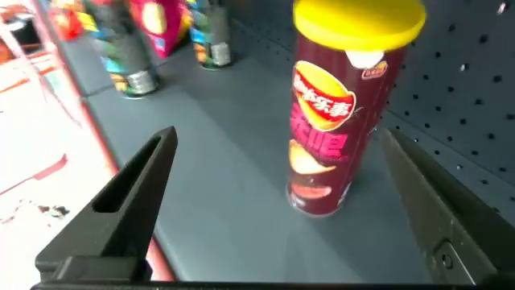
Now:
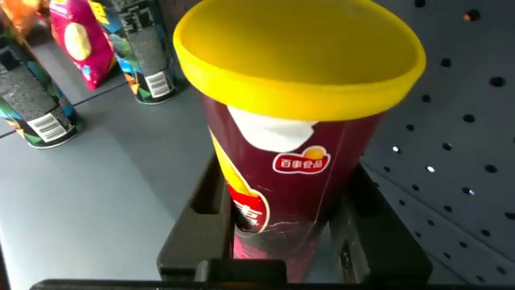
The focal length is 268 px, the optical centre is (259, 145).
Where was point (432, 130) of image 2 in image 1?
[441, 78]
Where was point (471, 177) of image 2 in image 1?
[466, 111]
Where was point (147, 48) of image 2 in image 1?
[218, 24]
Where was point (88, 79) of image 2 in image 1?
[160, 49]
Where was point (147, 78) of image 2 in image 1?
[213, 48]
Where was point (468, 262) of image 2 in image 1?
[463, 179]
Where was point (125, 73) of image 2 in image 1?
[197, 43]
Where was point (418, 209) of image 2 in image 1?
[428, 142]
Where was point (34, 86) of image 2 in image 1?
[139, 48]
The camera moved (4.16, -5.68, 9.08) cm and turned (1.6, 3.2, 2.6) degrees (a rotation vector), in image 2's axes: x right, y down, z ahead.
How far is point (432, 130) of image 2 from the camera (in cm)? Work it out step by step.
Same point in image 1: (441, 78)
Lens distortion: small
Without the rotation = (441, 78) rotated by (-1.6, -3.2, -2.6) degrees = (416, 81)
Parallax in y = 81 − 130 = -49 px
Pixels from centre = 81 − 145 = -64 px
Depth = (focal length × move down − pixels from centre × move ahead) / parallax = (268 × (-5.68) − (-64) × 9.08) / (-49) = (-1522.24 − (-581.12)) / (-49) = -941.12 / (-49) = 19.2 cm
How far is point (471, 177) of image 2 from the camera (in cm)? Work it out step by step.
Same point in image 1: (466, 111)
Lens distortion: small
Without the rotation = (466, 111) rotated by (-1.6, -3.2, -2.6) degrees = (441, 111)
Parallax in y = 111 − 177 = -66 px
Pixels from centre = 111 − 145 = -34 px
Depth = (focal length × move down − pixels from centre × move ahead) / parallax = (268 × (-5.68) − (-34) × 9.08) / (-66) = (-1522.24 − (-308.72)) / (-66) = -1213.52 / (-66) = 18.4 cm
